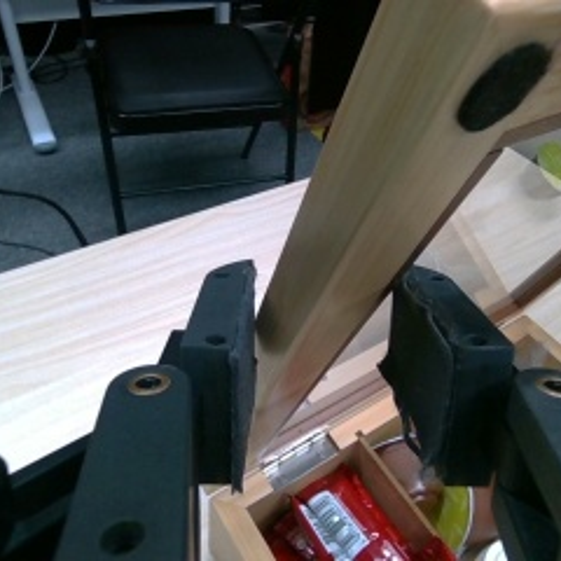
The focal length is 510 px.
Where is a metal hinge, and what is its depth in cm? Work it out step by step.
Pixel: (312, 449)
Edges: (266, 477), (331, 440)
Size in pixels = √((331 − 266)² + (477 − 440)²) = 75 px
True size ≈ 3.7 cm
Depth = focal length × true size ÷ size in pixels = 510 × 3.7 ÷ 75 = 25.2 cm
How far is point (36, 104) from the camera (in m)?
1.645
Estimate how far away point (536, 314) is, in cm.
43.2
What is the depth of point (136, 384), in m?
0.070
